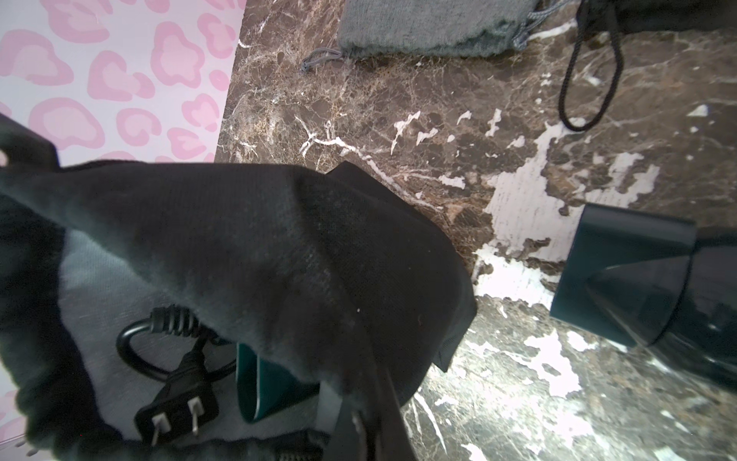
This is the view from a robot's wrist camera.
Input: Which is further into the scene, the point at (365, 407) or the point at (518, 287)?
Output: the point at (518, 287)
Input: Please identify which of the point at (425, 209) and the point at (255, 54) is nearest the camera.
Output: the point at (425, 209)
Input: How far off is the point at (496, 223) from the point at (425, 209)?
Output: 5.9 cm
Input: Estimate the distance between the camera and the point at (496, 223).
Output: 19.9 cm
